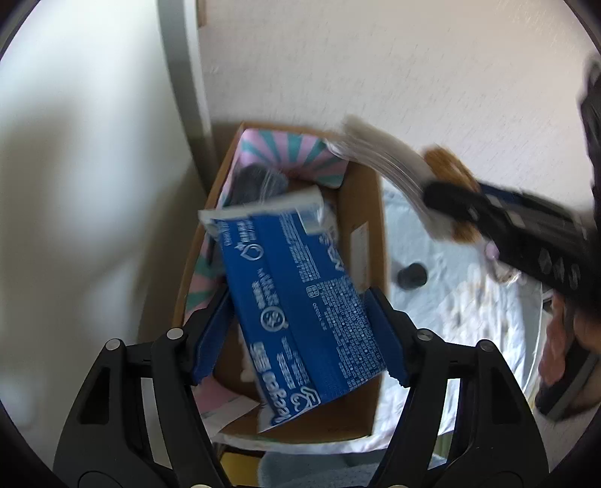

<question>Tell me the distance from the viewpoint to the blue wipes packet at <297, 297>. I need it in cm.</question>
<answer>10.4</answer>
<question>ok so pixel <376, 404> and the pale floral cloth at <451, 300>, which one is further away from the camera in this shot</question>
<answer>pale floral cloth at <451, 300></answer>
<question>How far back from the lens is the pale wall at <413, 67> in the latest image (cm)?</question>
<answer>17.6</answer>
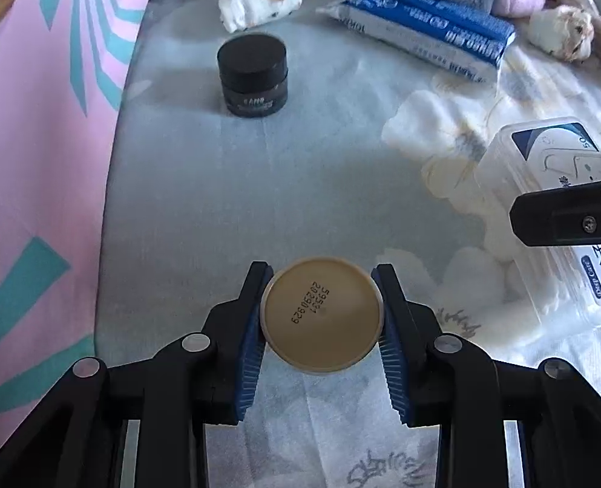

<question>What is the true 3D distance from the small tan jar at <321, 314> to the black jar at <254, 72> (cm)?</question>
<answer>12.6</answer>
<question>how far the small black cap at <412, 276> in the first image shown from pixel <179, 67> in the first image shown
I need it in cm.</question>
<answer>40.8</answer>
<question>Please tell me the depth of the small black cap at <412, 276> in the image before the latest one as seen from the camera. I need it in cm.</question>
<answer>31.8</answer>
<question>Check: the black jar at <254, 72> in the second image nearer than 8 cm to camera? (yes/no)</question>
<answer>no</answer>
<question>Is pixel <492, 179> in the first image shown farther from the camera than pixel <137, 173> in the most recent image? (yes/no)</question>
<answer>yes</answer>
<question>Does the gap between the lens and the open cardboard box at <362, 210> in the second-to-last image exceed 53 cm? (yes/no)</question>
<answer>no</answer>
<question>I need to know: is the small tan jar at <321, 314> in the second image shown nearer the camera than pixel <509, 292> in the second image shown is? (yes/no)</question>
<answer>yes</answer>
